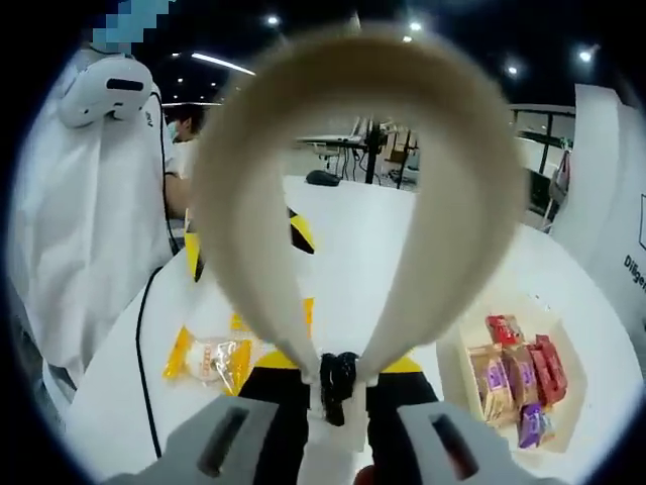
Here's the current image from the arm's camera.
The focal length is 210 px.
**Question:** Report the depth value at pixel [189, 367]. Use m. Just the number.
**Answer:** 0.120

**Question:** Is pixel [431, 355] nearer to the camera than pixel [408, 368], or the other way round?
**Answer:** pixel [408, 368]

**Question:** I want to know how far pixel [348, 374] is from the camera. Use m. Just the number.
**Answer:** 0.111

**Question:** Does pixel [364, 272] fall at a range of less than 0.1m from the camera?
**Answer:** no

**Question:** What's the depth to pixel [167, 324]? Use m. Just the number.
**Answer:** 0.154

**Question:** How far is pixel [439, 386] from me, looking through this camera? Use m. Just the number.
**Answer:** 0.139

